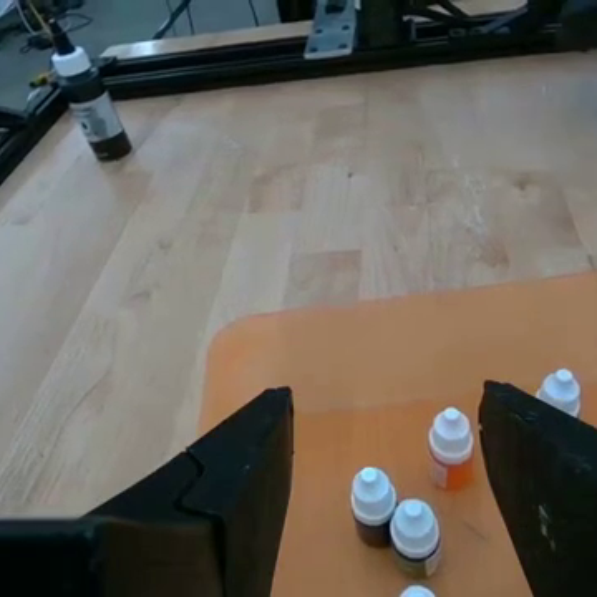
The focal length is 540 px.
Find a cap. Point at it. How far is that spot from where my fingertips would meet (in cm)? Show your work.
Where the fingertips would meet: pixel (382, 398), depth: about 11.0 cm
Cap: pixel (373, 498), depth: about 20.1 cm
Forward = object depth - fingertip depth = 20.1 - 11.0 = 9.1 cm
Right of the fingertips: about 0.5 cm
Down from the fingertips: about 5.4 cm
Straight-line distance = sqrt(forward^2 + right^2 + down^2) = sqrt(9.1^2 + 0.5^2 + 5.4^2) = 10.6 cm
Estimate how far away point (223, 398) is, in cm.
22.0
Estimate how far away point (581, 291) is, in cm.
23.0
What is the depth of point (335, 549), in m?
0.229
